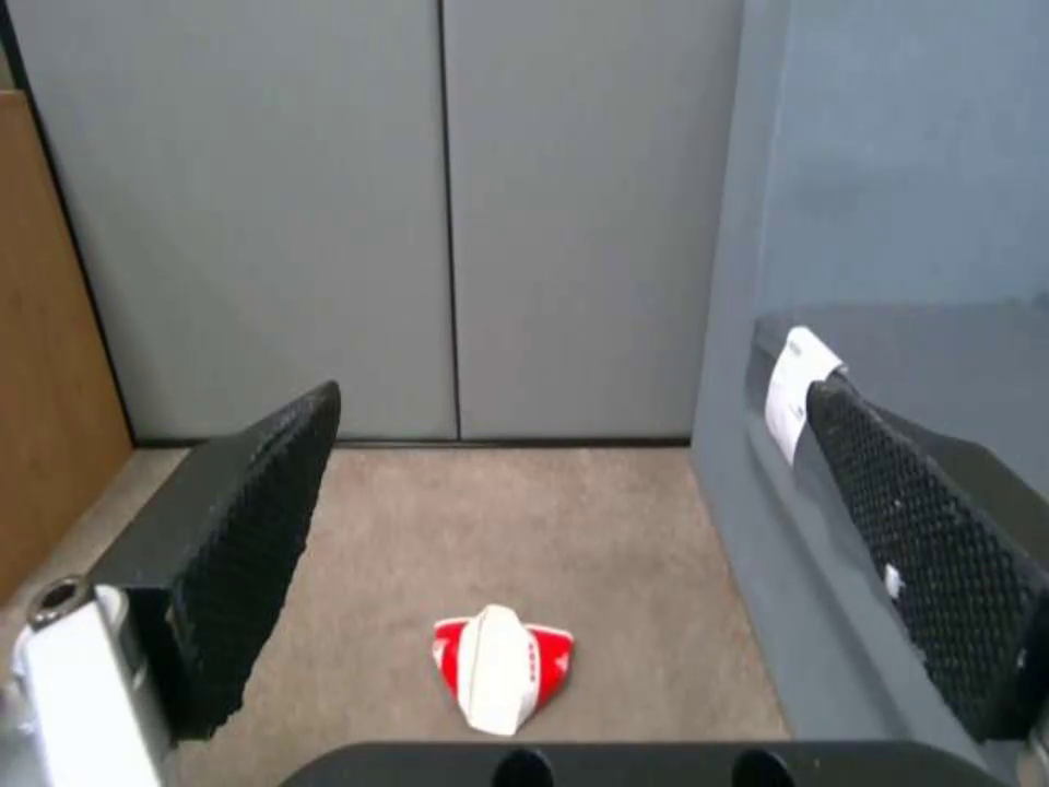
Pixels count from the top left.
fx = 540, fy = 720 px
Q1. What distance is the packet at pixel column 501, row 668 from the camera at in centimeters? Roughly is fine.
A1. 58

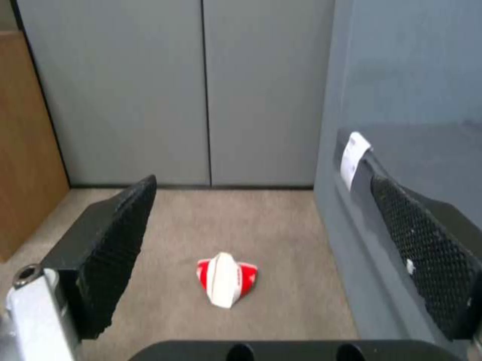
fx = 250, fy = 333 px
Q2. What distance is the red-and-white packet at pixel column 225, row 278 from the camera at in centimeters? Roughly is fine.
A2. 63

